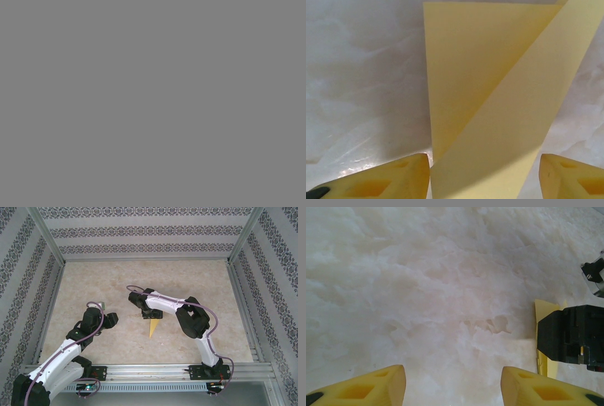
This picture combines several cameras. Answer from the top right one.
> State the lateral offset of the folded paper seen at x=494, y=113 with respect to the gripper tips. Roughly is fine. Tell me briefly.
4 mm right, approximately.
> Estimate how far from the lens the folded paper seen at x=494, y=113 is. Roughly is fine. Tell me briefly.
85 mm, roughly.
